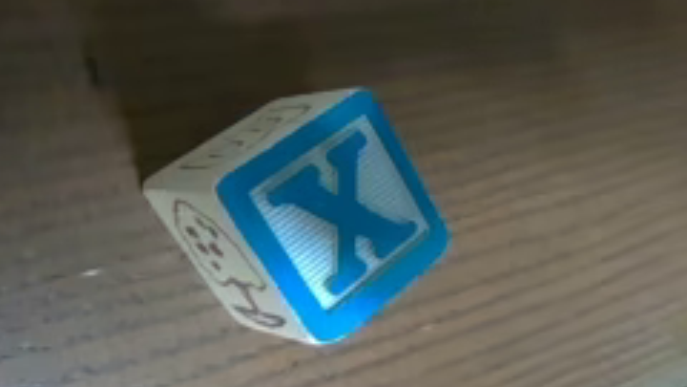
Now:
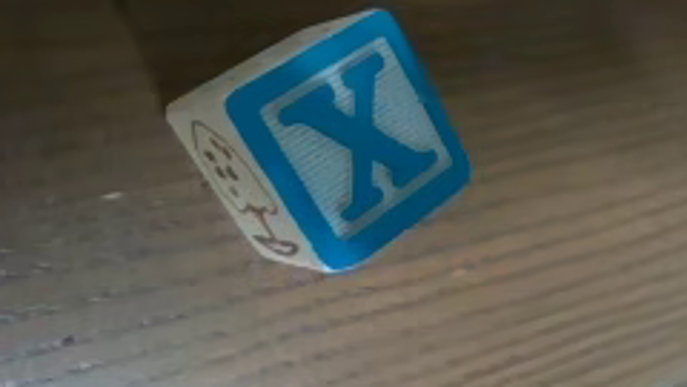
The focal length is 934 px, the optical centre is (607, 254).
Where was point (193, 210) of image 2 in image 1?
[171, 282]
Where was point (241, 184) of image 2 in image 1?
[226, 260]
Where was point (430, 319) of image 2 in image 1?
[401, 374]
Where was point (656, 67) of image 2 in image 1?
[608, 118]
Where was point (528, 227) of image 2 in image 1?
[491, 279]
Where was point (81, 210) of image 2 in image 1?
[61, 288]
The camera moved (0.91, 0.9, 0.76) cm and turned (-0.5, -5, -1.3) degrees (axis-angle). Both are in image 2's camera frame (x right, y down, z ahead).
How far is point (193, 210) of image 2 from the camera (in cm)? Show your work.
Same point in image 1: (171, 282)
Lens distortion: small
Corrected for the turn = (171, 282) rotated by (0.5, 5, 1.3) degrees = (266, 264)
Disparity in x = 266 − 193 = 73 px
Pixels from centre = 266 − 607 = -341 px
Depth = (focal length × move right − pixels from centre × move ahead) / disparity = (934 × 0.91 − (-341) × 0.76) / 73 = (849.94 − (-259.16)) / 73 = 1109.1 / 73 = 15.2 cm
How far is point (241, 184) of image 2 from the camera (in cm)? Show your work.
Same point in image 1: (226, 260)
Lens distortion: small
Corrected for the turn = (226, 260) rotated by (0.5, 5, 1.3) degrees = (318, 244)
Disparity in x = 318 − 241 = 77 px
Pixels from centre = 318 − 607 = -289 px
Depth = (focal length × move right − pixels from centre × move ahead) / disparity = (934 × 0.91 − (-289) × 0.76) / 77 = (849.94 − (-219.64)) / 77 = 1069.58 / 77 = 13.9 cm
